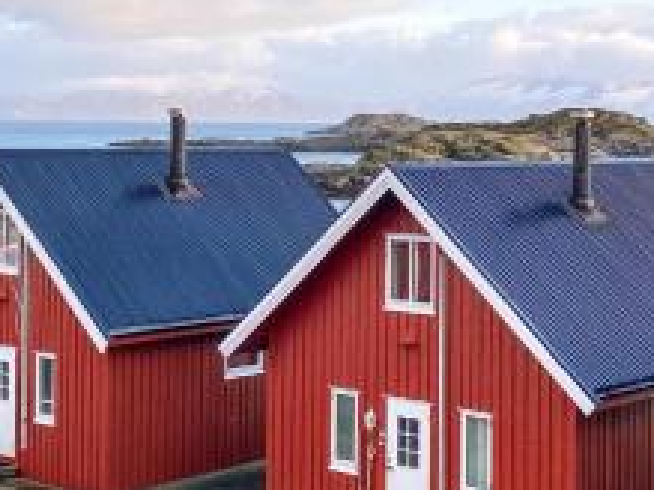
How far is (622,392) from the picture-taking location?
18422 millimetres

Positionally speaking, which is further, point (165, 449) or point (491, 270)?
point (165, 449)

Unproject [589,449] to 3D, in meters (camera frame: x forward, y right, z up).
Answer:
(18.66, 3.31, -2.57)

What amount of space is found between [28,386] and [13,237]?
101 inches

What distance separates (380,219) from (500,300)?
259cm

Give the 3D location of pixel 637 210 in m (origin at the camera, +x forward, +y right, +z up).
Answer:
(23.07, 4.81, 0.53)

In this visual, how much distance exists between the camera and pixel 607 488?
748 inches

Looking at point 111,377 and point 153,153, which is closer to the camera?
point 111,377

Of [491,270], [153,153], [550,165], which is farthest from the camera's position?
[153,153]

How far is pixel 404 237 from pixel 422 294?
2.66 feet

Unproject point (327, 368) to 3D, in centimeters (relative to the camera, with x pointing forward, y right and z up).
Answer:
(2156, 1, -179)

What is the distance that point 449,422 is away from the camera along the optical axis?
19980 mm

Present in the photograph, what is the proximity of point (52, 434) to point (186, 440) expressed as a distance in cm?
225

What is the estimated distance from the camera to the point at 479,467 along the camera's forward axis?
1976 centimetres

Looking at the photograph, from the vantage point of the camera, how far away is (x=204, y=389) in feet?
84.7

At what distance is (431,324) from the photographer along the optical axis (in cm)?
2013

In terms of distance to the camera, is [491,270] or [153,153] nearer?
[491,270]

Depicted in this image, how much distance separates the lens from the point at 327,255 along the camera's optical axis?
69.3ft

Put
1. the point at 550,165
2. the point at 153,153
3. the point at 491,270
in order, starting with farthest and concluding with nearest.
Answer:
the point at 153,153 > the point at 550,165 > the point at 491,270

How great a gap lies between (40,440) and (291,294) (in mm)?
6532

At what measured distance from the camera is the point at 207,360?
25826 millimetres

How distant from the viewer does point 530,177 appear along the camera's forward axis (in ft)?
72.9

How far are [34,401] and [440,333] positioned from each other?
8.90 meters
